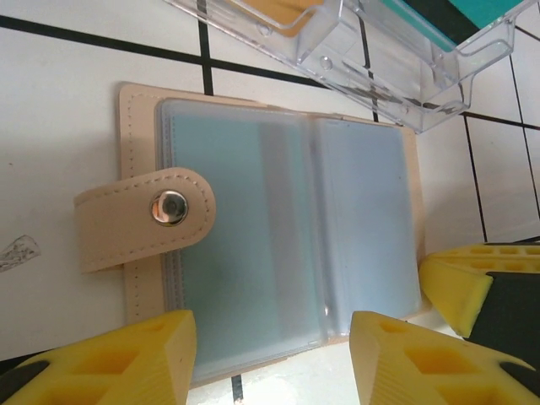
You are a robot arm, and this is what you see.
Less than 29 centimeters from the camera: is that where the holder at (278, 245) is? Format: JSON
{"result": true}

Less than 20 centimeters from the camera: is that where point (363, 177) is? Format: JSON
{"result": true}

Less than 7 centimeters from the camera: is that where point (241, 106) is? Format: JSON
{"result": false}

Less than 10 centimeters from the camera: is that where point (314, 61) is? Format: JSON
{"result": false}

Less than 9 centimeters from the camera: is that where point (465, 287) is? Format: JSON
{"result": false}

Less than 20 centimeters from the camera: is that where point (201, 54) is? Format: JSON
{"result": true}

